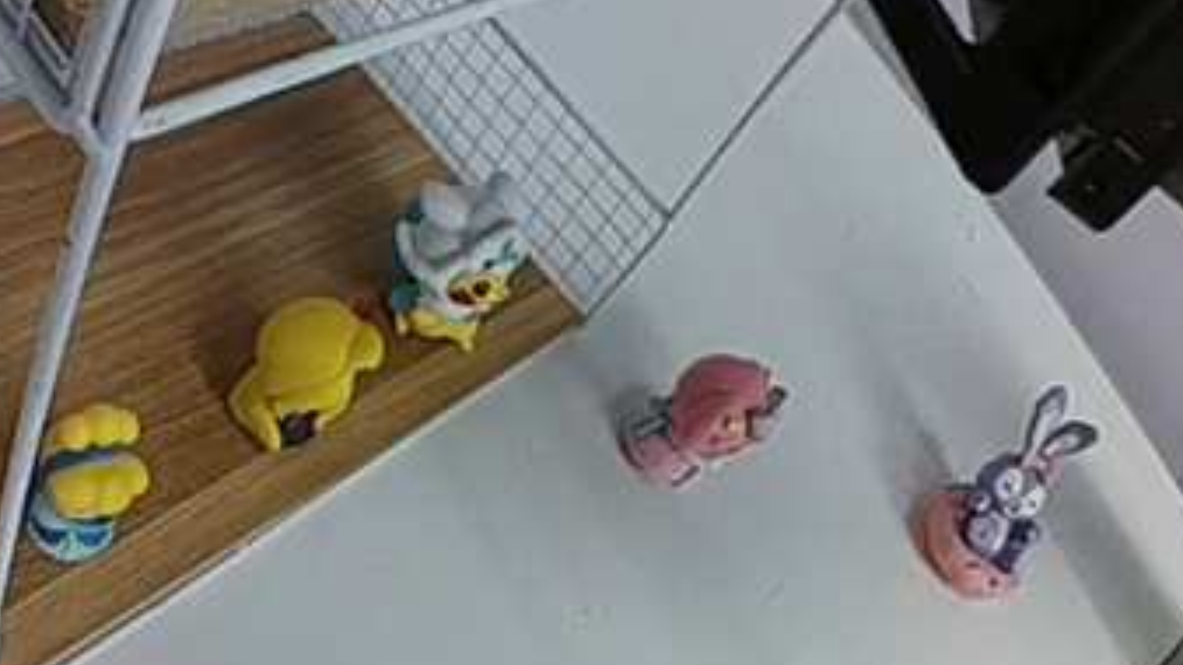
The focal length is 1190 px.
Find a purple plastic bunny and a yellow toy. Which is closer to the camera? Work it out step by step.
Purple plastic bunny: pixel (1009, 491), depth ~ 53.5 cm
Yellow toy: pixel (316, 344), depth ~ 35.8 cm
Compare the depths: 35.8 < 53.5
Closer to the camera: yellow toy
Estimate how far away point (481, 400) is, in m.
0.461
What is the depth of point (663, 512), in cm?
47.5
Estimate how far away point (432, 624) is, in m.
0.392
